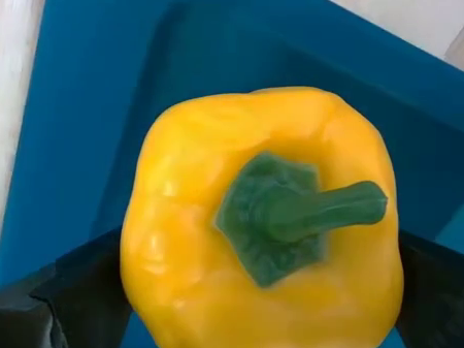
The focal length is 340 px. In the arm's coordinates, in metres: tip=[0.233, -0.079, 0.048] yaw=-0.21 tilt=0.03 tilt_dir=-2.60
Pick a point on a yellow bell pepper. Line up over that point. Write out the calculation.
Yellow bell pepper: at (262, 217)
Going straight down, the gripper lands at: (254, 237)
Gap right in the picture ≈ -0.001 m
Gap up in the picture ≈ 0.025 m
Picture right, in the arm's axes = (cos(yaw), sin(yaw)) = (cos(-0.21), sin(-0.21)) = (0.978, -0.208)
Picture up, in the arm's axes = (-sin(yaw), cos(yaw)) = (0.208, 0.978)
Move = gap right × picture right + gap up × picture up = -0.001 × (0.978, -0.208) + 0.025 × (0.208, 0.978) = (0.004, 0.025) m
New position = tip + move = (0.233, -0.079) + (0.004, 0.025) = (0.237, -0.054) m
Distance to move = √(0.004² + 0.025²) = 0.025 m
Lined up before moving (within 0.02 m)? 0.025 ≥ 0.02, so no
